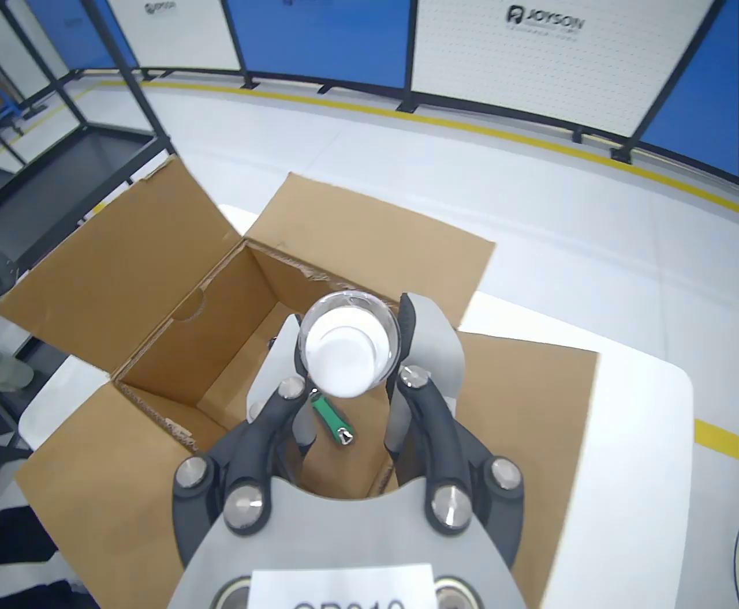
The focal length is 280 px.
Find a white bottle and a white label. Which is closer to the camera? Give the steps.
White bottle: pixel (346, 352), depth ~ 8.5 cm
White label: pixel (346, 585), depth ~ 4.8 cm
Depths: 4.8 < 8.5
Closer to the camera: white label
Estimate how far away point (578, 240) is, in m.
1.37
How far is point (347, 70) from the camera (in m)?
2.05
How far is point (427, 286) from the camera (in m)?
0.32
